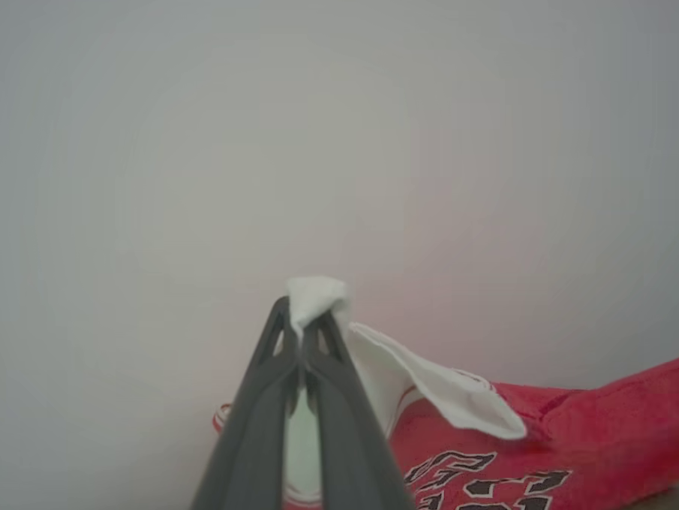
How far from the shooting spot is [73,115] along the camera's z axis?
21.8cm

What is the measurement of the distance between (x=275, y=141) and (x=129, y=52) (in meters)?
0.12

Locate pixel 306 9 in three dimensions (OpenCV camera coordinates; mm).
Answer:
(-21, -155, 236)

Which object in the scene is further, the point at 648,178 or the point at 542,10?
the point at 648,178

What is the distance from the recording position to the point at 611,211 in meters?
0.31

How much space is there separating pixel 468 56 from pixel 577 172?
12.5 centimetres

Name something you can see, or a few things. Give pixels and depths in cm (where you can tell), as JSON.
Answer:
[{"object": "white sleeve", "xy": [449, 394]}, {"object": "pale wall", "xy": [128, 172], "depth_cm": 20.8}]

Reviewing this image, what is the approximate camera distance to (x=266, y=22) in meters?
0.24

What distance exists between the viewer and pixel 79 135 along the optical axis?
21.3cm

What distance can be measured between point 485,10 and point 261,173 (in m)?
0.16

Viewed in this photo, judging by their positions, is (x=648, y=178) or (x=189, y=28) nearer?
(x=189, y=28)

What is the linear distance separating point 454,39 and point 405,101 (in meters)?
0.05

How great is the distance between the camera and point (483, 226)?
0.28 metres

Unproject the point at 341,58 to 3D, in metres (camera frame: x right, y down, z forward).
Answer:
(0.001, -0.122, 0.234)

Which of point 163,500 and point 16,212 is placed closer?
point 16,212

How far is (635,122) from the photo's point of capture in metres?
0.27

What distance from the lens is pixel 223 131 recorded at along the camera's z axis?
0.684 ft

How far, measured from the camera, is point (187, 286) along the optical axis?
9.24 inches
